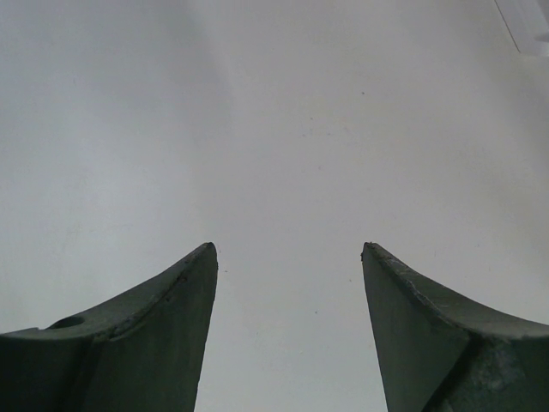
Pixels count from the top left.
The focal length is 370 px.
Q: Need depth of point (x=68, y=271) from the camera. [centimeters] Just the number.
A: 25.5
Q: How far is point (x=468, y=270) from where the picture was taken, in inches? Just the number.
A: 12.6
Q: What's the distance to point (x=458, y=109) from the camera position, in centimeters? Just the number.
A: 35.3
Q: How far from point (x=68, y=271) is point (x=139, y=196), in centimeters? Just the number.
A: 6.8
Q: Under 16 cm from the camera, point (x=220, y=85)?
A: No
